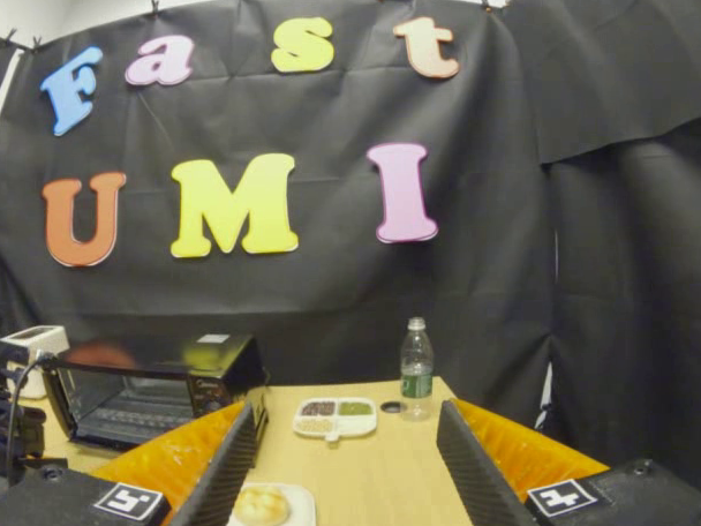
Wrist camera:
The oven seen at (x=155, y=389) is at a depth of 68.1 cm.
In the comparison between the bun seen at (x=262, y=505) and the bottle seen at (x=416, y=369), the closer to the camera is the bun.
Ranking the surface at (x=451, y=369) and the surface at (x=407, y=490) by depth, the farther comes out as the surface at (x=451, y=369).
